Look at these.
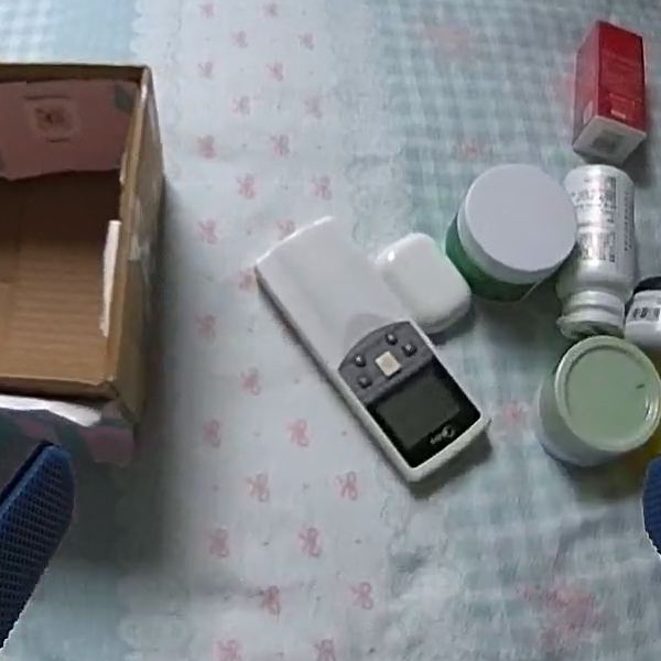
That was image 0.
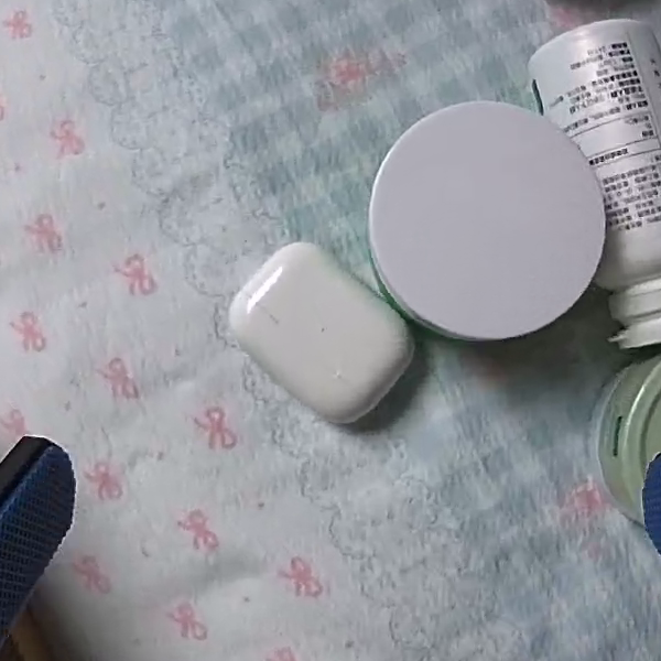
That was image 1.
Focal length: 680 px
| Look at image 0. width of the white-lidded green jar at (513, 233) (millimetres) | 81 |
